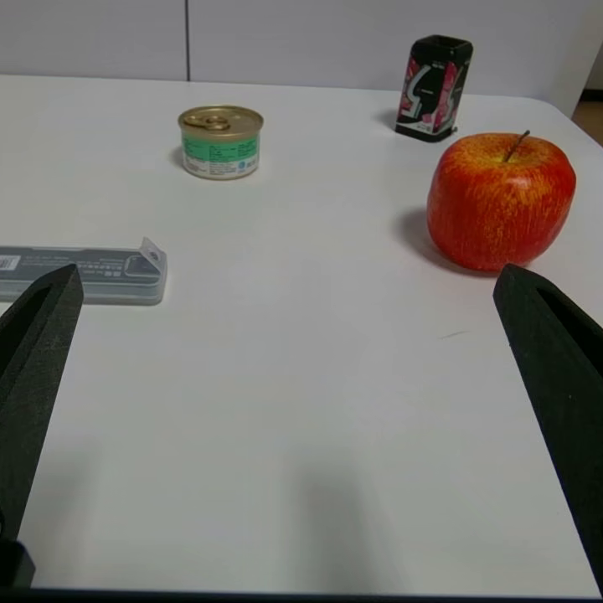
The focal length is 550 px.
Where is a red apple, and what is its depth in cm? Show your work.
Location: (501, 193)
Edges: (482, 270), (516, 134)
Apparent size = sqrt((516 - 482)**2 + (270 - 134)**2) = 140 px
Physical size ~ 7.8 cm
Depth = focal length * physical size / apparent size = 550 * 7.8 / 140 = 30.6 cm
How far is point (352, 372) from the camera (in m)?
0.265
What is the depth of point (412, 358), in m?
0.273
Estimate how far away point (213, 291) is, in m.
0.314
